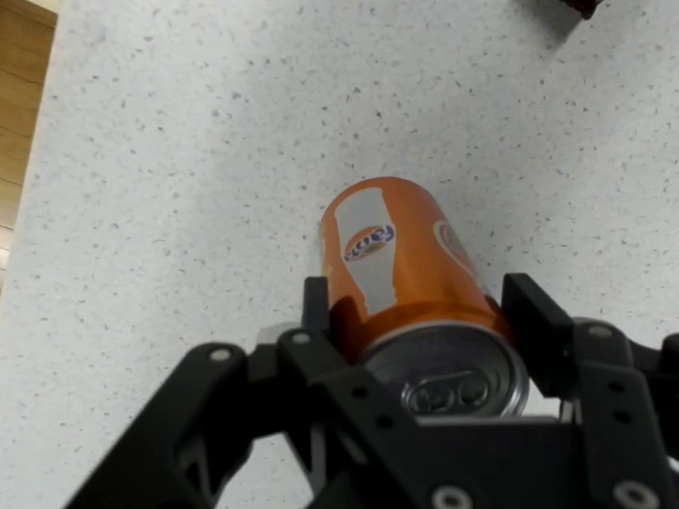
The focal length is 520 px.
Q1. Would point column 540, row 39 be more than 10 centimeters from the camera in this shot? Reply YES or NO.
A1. YES.

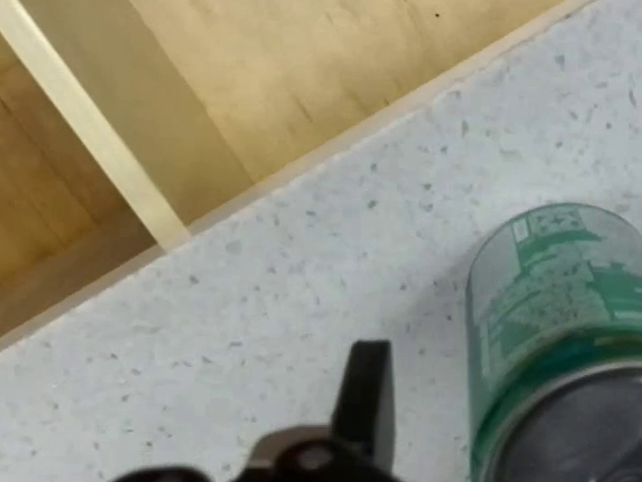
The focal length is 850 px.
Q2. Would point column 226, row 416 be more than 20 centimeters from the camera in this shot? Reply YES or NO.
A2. YES.

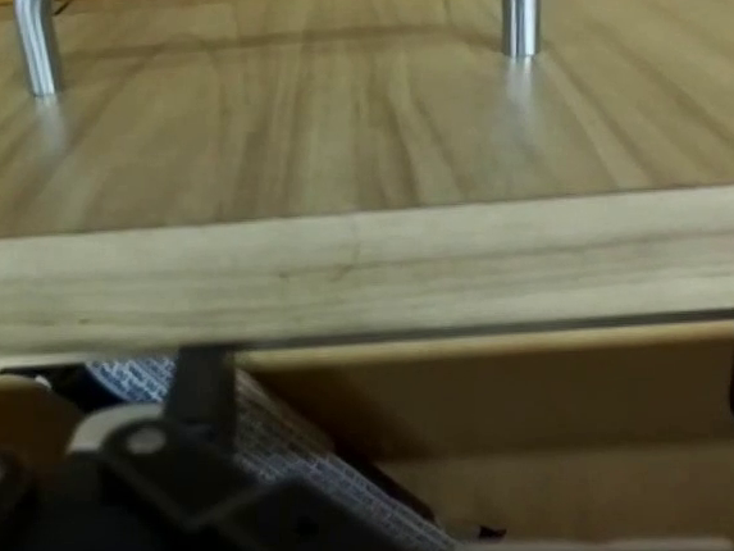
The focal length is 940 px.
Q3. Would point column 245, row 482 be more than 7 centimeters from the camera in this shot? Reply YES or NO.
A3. YES.

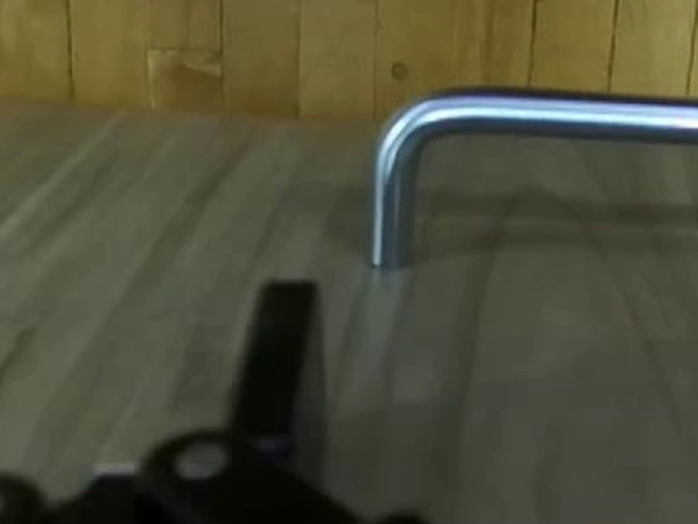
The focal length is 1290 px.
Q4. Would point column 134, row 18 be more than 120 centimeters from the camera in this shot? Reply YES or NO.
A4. NO.

